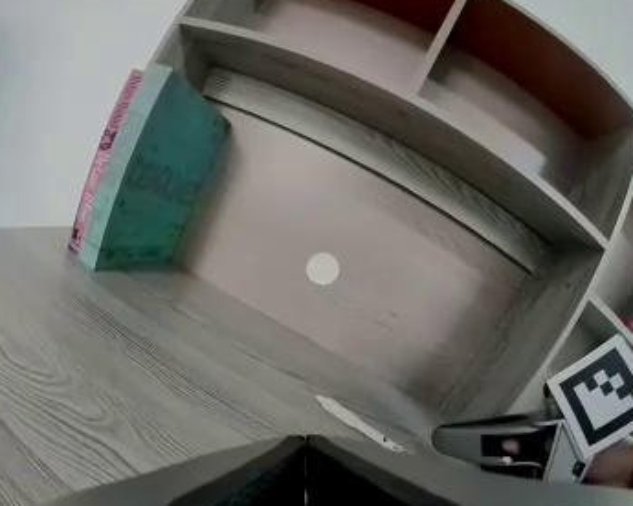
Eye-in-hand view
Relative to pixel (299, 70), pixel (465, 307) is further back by 3.4in.
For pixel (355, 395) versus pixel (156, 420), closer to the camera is pixel (156, 420).
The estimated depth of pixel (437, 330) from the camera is 16.5in.
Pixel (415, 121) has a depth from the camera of 12.4in.
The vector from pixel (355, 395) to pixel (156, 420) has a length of 9.9in.
